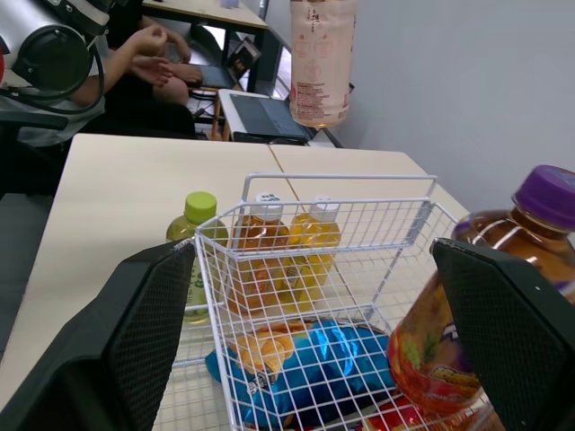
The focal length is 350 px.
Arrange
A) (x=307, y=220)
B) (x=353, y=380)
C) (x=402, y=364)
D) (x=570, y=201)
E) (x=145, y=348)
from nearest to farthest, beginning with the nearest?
(x=145, y=348), (x=570, y=201), (x=402, y=364), (x=353, y=380), (x=307, y=220)

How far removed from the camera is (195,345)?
1.252 feet

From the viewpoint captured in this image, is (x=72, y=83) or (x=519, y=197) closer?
(x=519, y=197)

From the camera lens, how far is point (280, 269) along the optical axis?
37.2 centimetres

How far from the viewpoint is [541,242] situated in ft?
0.56

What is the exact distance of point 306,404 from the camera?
27.1 cm

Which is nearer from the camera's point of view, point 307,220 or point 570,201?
point 570,201

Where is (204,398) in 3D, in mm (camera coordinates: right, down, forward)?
(-80, 177, 342)

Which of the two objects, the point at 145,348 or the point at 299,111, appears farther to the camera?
the point at 299,111

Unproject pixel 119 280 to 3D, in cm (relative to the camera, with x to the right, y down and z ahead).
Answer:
(-3.3, 1.2, 6.9)

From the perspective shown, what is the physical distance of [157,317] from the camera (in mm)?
73

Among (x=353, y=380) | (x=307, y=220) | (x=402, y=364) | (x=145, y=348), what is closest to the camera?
(x=145, y=348)

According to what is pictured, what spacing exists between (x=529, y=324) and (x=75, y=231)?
0.53m

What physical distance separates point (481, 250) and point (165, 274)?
0.07 m

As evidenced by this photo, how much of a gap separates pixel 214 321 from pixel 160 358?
4.95 inches

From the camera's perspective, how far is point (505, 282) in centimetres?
7.2

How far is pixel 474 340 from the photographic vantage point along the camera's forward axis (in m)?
0.08

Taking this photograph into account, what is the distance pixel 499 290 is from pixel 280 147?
0.78m

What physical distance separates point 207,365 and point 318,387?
139 mm

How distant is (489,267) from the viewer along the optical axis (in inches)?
3.03

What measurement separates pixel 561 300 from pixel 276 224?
315 mm

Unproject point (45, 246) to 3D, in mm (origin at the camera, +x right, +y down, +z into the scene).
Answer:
(-307, 36, 445)

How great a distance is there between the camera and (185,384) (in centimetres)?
35.0
